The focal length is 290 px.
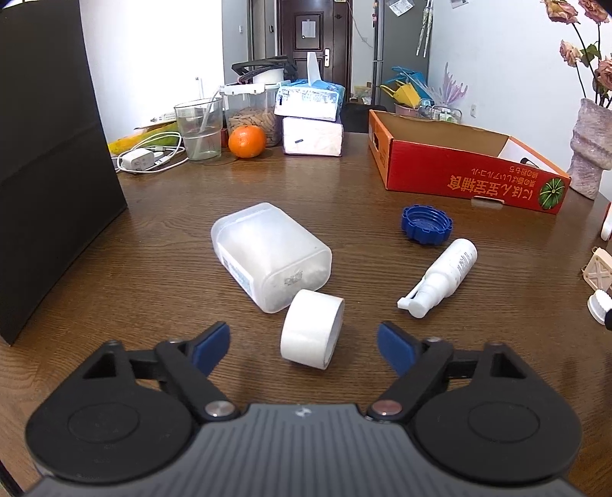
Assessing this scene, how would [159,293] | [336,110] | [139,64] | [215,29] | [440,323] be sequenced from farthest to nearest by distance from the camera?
[139,64] → [215,29] → [336,110] → [159,293] → [440,323]

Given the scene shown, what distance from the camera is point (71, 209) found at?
0.24 m

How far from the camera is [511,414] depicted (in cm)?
4.6

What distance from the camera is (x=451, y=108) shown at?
72.72 inches

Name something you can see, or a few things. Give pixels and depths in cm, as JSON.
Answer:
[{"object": "white tape roll", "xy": [312, 329], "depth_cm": 14.7}, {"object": "frosted plastic container", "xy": [270, 255], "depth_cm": 19.9}]

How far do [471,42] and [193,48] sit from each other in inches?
93.87

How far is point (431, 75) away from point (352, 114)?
1487mm

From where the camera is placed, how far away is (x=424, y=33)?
6.790ft

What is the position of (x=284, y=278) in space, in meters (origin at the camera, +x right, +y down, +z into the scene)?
(-0.014, 0.016, 0.197)

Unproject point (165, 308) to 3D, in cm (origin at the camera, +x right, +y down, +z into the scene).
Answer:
(-11.1, 4.3, 20.8)

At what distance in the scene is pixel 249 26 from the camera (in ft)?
8.49

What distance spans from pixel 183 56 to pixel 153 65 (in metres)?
0.37

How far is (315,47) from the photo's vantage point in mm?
3662

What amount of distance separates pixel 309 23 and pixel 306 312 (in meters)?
4.90

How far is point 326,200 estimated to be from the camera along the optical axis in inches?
13.49

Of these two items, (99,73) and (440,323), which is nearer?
(440,323)

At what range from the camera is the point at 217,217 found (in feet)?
1.03

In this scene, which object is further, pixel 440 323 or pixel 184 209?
pixel 184 209
